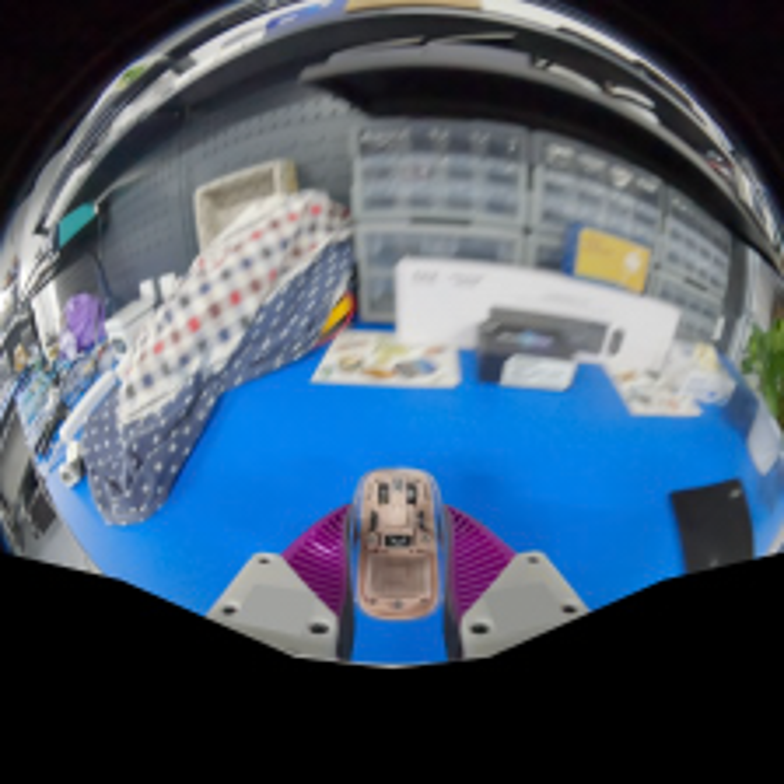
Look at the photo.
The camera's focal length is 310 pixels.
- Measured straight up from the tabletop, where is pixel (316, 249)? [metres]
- Its height is 0.164m.
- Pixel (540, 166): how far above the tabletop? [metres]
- Its height is 0.321m.
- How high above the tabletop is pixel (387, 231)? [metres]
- It's 0.184m up.
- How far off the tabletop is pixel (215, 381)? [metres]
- It's 0.031m up.
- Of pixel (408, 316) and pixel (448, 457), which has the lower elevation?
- It's pixel (448, 457).
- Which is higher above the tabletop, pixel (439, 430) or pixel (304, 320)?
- It's pixel (304, 320).
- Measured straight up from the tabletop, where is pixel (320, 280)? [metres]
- Its height is 0.117m.
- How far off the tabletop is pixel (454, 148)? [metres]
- It's 0.335m up.
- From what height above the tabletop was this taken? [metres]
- It's 0.256m up.
